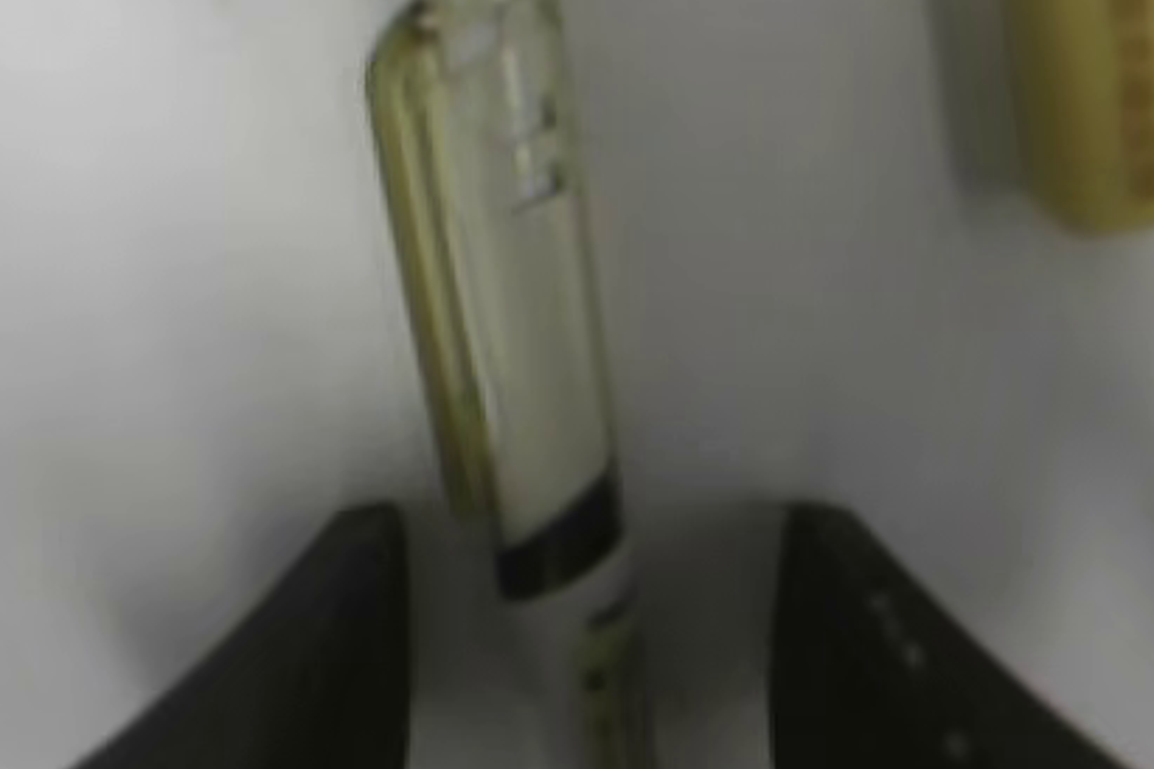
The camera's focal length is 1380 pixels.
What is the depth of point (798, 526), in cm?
11.3
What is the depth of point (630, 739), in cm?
11.9
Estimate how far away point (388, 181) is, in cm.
10.8
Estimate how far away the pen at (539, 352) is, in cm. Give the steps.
Physical size ≈ 1.5 cm
Endpoints: (419, 369), (605, 343)
Size in pixels = √((605 − 419)² + (369 − 343)²) = 188 px
Distance = focal length × physical size ÷ size in pixels = 1380 × 1.5 ÷ 188 = 11.0 cm
